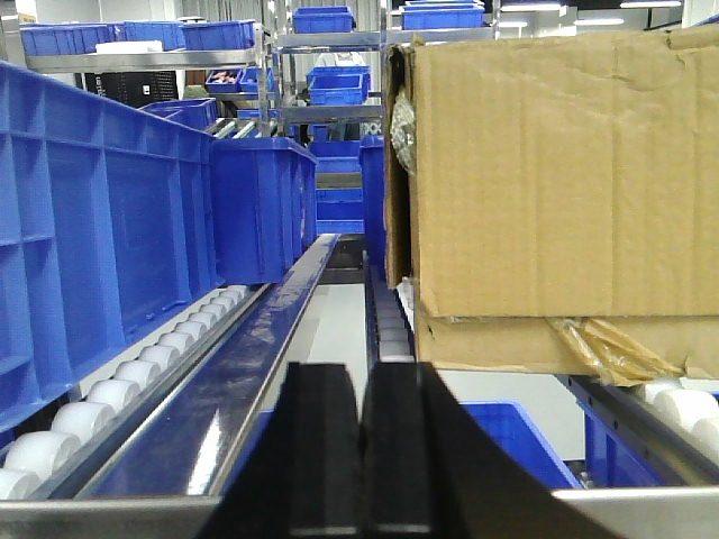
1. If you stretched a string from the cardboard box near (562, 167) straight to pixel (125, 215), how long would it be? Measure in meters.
0.286 m
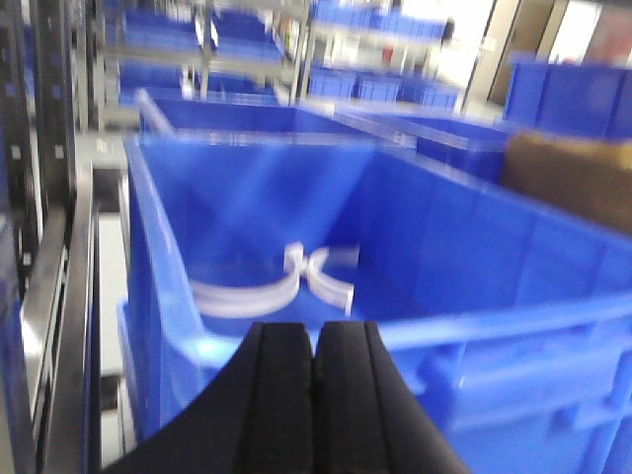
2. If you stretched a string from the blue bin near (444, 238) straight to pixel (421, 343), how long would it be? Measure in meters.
0.319 m
